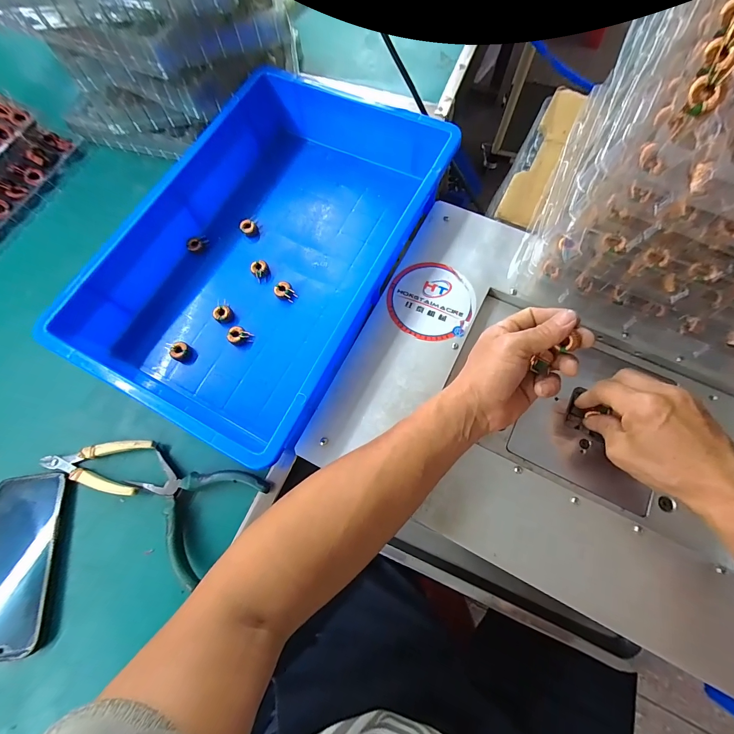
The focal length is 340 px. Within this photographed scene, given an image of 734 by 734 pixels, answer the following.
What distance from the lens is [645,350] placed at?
14.11 inches

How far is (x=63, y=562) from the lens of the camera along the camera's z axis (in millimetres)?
339

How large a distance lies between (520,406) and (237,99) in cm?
50.7

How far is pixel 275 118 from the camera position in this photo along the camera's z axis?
1.538 ft

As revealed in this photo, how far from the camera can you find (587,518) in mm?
307

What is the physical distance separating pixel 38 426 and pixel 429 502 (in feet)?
2.398

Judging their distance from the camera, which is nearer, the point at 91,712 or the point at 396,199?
the point at 91,712

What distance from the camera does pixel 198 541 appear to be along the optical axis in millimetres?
346

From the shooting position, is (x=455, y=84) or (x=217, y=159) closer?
(x=217, y=159)

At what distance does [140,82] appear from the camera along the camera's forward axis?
451mm

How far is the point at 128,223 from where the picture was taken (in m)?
0.375

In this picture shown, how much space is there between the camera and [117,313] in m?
0.401

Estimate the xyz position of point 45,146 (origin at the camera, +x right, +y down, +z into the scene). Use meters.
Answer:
(-0.499, -0.342, 0.526)

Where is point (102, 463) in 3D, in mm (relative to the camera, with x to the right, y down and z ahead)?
(-290, 106, 371)

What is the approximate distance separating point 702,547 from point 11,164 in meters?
0.952

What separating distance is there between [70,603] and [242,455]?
0.758 feet

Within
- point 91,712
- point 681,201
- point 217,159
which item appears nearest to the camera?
point 91,712

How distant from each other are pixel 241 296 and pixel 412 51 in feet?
1.683

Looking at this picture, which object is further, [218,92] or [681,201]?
[218,92]

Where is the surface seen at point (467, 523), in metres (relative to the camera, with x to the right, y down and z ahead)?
(0.091, 0.142, 0.308)

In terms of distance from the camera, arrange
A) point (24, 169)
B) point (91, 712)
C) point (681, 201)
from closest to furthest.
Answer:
point (91, 712), point (681, 201), point (24, 169)

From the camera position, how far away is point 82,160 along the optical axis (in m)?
0.539

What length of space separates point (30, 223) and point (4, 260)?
71 mm
